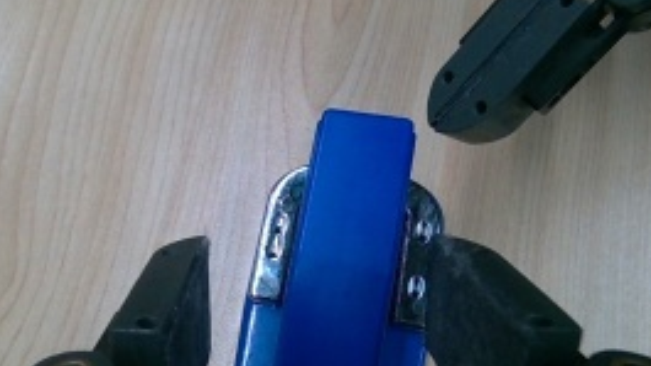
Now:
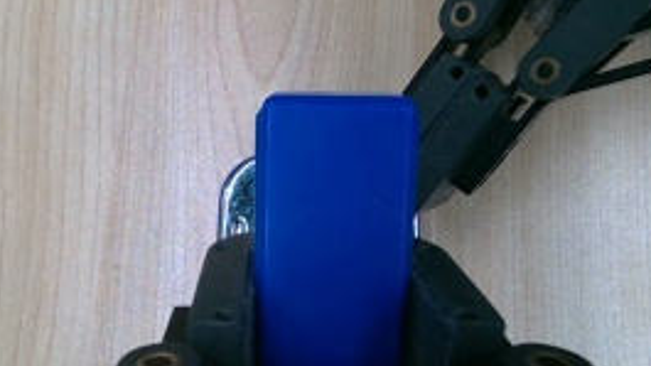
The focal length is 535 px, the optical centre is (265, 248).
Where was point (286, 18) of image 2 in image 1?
[343, 60]
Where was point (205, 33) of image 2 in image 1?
[272, 65]
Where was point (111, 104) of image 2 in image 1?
[185, 114]
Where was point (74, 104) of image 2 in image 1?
[154, 111]
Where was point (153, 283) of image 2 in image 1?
hidden
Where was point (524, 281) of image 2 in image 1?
hidden
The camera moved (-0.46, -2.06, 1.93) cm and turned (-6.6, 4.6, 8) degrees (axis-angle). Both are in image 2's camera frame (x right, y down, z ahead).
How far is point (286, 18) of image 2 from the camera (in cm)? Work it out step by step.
Match in image 1: (343, 60)
Lens distortion: small
With the camera's turn undone = (343, 60) rotated by (6.6, -4.6, -8) degrees = (270, -17)
Parallax in y = -17 - 18 = -35 px
Pixels from centre = -17 - 248 = -265 px
Depth = (focal length * move down - pixels from centre * move ahead) / parallax = (535 * (-2.06) - (-265) * 1.93) / (-35) = (-1102.1 - (-511.45)) / (-35) = -590.65 / (-35) = 16.9 cm
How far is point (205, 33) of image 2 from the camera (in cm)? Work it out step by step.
Match in image 1: (272, 65)
Lens distortion: small
With the camera's turn undone = (272, 65) rotated by (6.6, -4.6, -8) degrees = (197, -4)
Parallax in y = -4 - 33 = -37 px
Pixels from centre = -4 - 248 = -252 px
Depth = (focal length * move down - pixels from centre * move ahead) / parallax = (535 * (-2.06) - (-252) * 1.93) / (-37) = (-1102.1 - (-486.36)) / (-37) = -615.74 / (-37) = 16.6 cm
